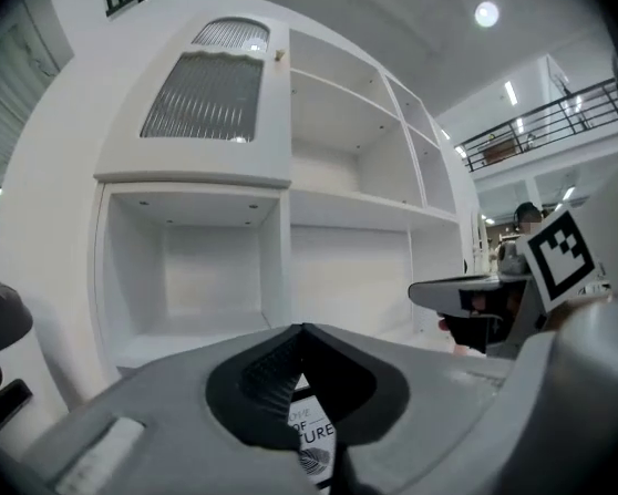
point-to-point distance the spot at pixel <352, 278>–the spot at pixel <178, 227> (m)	0.576
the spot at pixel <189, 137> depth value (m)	0.180
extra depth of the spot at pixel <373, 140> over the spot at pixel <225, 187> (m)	0.336
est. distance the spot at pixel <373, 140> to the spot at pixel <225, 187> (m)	0.595
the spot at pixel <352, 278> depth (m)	0.597
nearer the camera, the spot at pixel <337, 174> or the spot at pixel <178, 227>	spot at pixel <178, 227>
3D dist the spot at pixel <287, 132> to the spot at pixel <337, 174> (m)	0.403
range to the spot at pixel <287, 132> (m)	0.245
